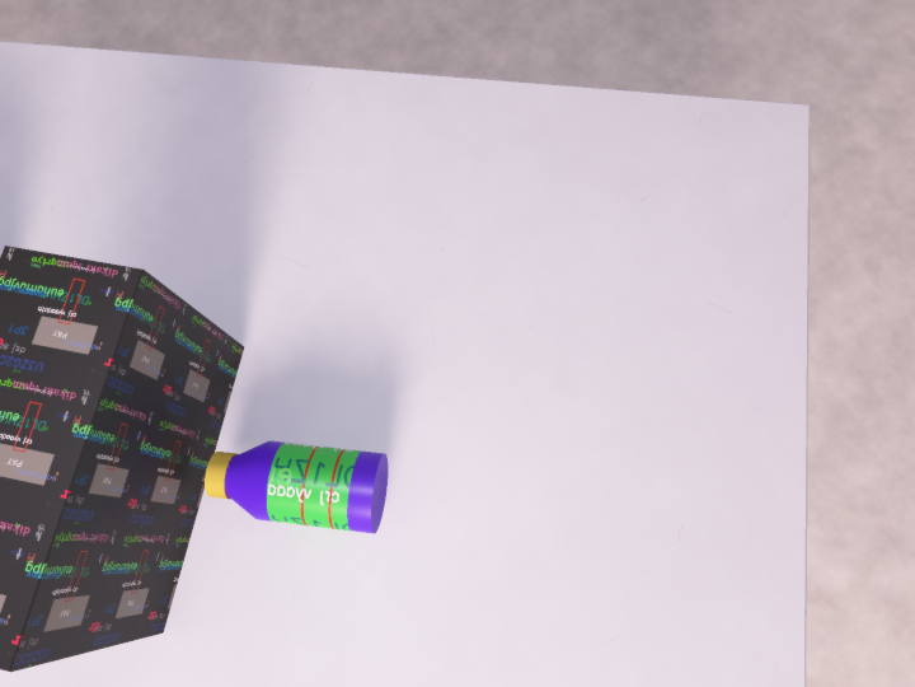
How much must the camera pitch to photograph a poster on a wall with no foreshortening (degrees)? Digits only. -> 74
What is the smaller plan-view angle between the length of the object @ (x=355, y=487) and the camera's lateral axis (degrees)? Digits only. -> 7
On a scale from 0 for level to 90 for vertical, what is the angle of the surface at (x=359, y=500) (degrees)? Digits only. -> 16
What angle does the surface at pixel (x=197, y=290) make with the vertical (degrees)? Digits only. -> 90
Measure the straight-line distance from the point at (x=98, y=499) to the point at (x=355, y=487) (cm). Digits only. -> 14.2
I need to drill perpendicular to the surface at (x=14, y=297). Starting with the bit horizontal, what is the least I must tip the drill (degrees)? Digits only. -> 90
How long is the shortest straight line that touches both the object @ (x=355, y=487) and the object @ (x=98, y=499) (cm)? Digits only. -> 1.3
